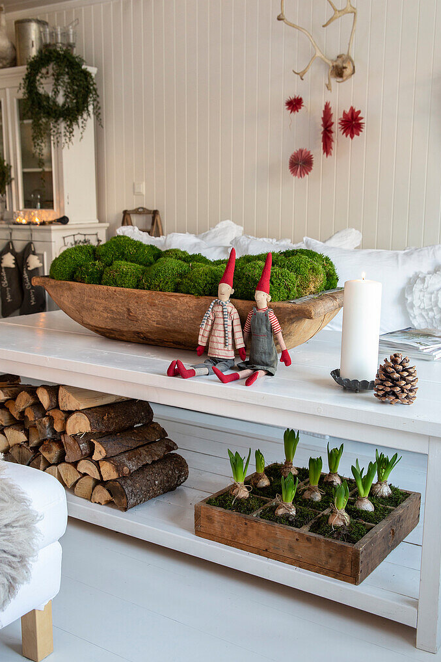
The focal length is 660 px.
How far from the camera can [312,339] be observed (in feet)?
7.26

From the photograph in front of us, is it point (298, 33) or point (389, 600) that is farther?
point (298, 33)

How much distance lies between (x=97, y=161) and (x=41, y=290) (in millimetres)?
1052

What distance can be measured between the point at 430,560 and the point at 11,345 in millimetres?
1359

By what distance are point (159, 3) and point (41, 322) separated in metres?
2.70

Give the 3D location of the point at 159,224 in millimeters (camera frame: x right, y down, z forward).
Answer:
(-410, -720, 4434)

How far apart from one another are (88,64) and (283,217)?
1.87 m

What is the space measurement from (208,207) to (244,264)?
93.1 inches

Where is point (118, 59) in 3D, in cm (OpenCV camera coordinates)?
(-69, -183, 445)

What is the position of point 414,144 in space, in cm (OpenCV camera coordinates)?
(101, -97, 343)

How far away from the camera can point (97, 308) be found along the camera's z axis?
6.77 feet

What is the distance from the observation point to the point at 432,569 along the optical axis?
1.44 m

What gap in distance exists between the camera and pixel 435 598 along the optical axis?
1.46 meters

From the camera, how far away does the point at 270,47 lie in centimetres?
383

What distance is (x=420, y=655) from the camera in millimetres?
1502

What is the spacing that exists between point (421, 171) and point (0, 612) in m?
2.96

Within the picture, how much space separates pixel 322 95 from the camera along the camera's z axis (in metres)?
3.67

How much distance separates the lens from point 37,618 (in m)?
1.46

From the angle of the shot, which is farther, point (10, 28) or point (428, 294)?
point (10, 28)

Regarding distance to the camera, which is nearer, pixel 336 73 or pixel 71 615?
pixel 71 615

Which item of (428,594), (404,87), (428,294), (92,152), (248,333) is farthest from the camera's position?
(92,152)

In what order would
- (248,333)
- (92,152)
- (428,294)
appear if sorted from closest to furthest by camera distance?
1. (248,333)
2. (428,294)
3. (92,152)

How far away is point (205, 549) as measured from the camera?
1810 millimetres
